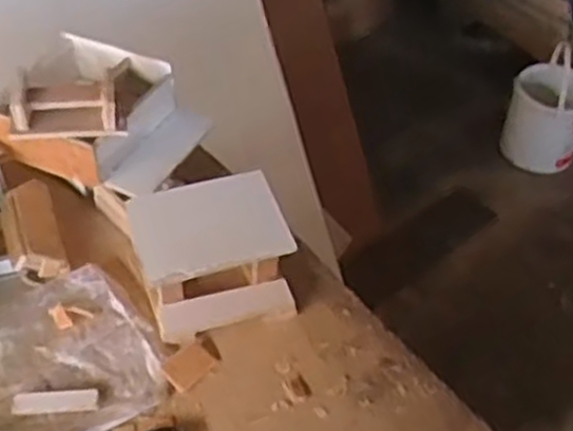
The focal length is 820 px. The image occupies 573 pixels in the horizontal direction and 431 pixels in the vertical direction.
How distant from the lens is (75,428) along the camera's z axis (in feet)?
1.961

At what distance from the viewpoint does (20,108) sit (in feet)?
2.238

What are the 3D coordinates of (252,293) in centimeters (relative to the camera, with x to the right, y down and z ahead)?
(-2.9, 6.6, 69.9)

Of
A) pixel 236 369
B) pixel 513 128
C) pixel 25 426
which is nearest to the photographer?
pixel 25 426

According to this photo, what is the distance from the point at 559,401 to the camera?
6.367 feet

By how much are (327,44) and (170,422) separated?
135.8cm

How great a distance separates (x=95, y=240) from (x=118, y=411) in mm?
191

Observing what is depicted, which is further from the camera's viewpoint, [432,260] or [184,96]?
[432,260]

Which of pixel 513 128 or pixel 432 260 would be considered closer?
pixel 432 260

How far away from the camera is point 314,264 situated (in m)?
0.737

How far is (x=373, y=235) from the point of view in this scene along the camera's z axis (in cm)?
193.6

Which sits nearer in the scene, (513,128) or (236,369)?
(236,369)

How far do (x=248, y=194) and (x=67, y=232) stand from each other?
0.637 ft

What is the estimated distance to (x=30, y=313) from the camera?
2.185 ft

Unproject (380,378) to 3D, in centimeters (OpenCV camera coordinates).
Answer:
(7.6, 13.1, 65.5)

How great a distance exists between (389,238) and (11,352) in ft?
4.556

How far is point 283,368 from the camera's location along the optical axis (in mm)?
658

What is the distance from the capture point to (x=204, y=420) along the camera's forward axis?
61.3 centimetres

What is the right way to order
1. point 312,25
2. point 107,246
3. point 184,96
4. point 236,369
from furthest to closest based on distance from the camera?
point 312,25 → point 184,96 → point 107,246 → point 236,369

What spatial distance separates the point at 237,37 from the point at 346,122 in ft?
1.496

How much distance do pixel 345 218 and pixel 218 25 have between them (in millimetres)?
635

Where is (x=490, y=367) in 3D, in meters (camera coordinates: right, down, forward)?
(0.496, 0.368, 1.973)

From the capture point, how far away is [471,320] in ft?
6.759
